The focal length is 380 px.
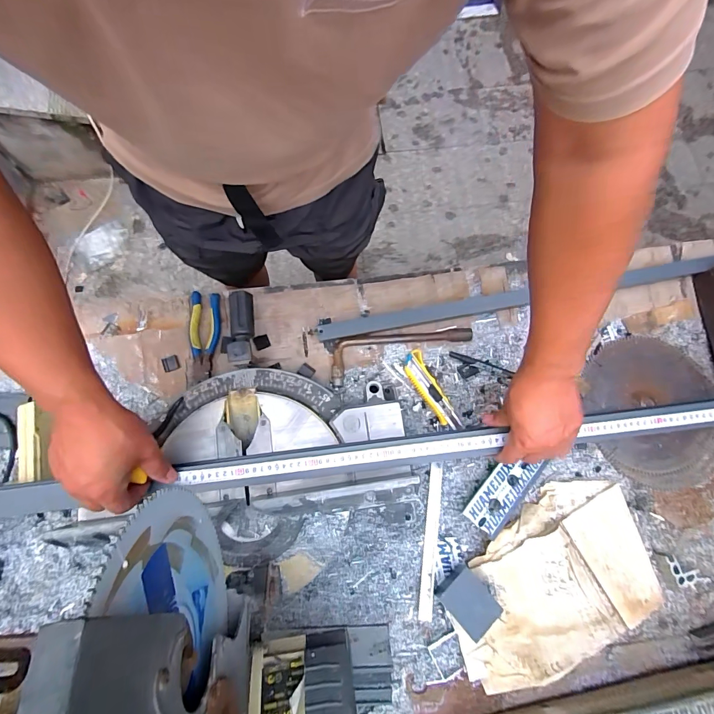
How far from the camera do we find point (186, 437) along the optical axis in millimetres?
547

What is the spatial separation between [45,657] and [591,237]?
0.440 m

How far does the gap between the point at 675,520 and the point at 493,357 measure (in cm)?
39.9

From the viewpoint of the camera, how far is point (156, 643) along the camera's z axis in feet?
0.764

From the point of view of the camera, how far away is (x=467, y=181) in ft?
5.042

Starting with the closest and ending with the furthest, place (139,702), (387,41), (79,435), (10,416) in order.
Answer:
(139,702) < (387,41) < (79,435) < (10,416)

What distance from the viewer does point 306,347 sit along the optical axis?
2.169 ft

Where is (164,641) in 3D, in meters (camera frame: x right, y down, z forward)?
(-0.123, 0.183, 0.241)

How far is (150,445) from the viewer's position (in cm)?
44.7

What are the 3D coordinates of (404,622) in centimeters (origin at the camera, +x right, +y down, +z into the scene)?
(7.1, 40.1, 56.6)

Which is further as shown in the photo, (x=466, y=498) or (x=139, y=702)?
(x=466, y=498)

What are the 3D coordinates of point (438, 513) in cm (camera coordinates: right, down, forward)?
(13.3, 25.6, 61.1)

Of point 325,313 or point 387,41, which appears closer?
point 387,41

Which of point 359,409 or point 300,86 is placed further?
point 359,409

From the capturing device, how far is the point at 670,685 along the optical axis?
1.777ft

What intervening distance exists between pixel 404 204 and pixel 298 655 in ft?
4.711

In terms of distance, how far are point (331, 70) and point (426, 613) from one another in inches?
26.60

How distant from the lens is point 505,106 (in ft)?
5.554

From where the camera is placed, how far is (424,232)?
1495 mm

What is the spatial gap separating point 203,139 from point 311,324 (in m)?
0.372

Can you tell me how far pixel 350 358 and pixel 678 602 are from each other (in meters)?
0.654

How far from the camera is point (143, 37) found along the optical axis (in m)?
0.231

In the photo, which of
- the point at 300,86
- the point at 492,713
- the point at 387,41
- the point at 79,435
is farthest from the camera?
the point at 492,713
